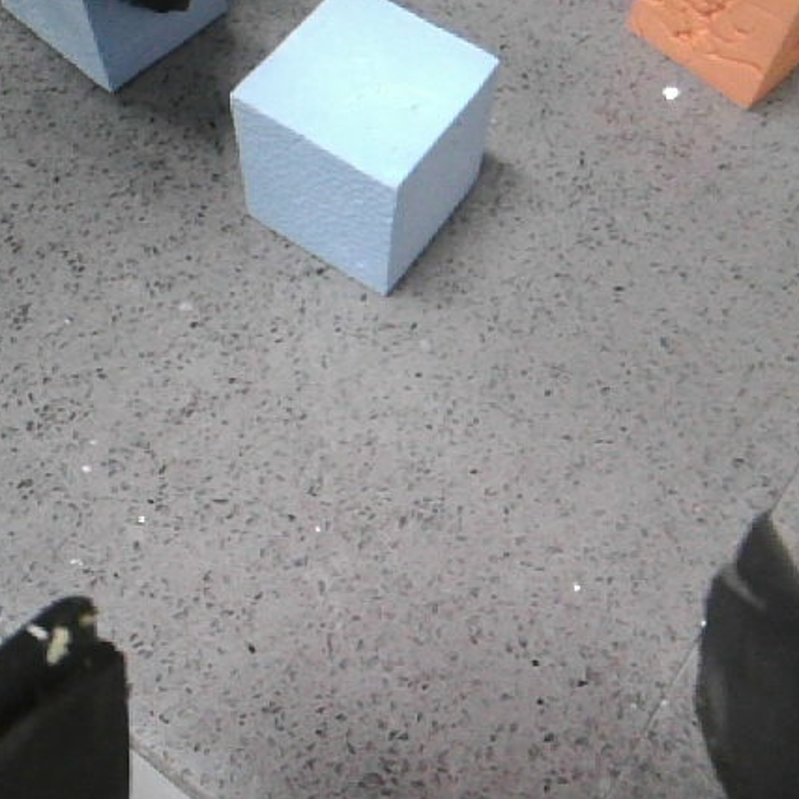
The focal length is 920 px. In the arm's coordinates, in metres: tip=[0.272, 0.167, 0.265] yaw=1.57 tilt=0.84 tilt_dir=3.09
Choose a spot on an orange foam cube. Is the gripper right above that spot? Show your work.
Orange foam cube: at (740, 32)
Where the gripper would land: (384, 783)
Offset right in the image ≈ 0.131 m
Offset up in the image ≈ 0.245 m
Image right, in the arm's axes = (cos(yaw), sin(yaw)) = (cos(1.57), sin(1.57)) = (0.001, 1.000)
Image up, in the arm's axes = (-sin(yaw), cos(yaw)) = (-1.000, 0.001)
Move = offset right × image right + offset up × image up = 0.131 × (0.001, 1.000) + 0.245 × (-1.000, 0.001) = (-0.245, 0.131) m
Target = tip + move = (0.272, 0.167) + (-0.245, 0.131) = (0.027, 0.298) m
Distance to move = √((-0.245)² + 0.131²) = 0.278 m
Lined up (within 0.02 m)? 0.278 ≥ 0.02, so no
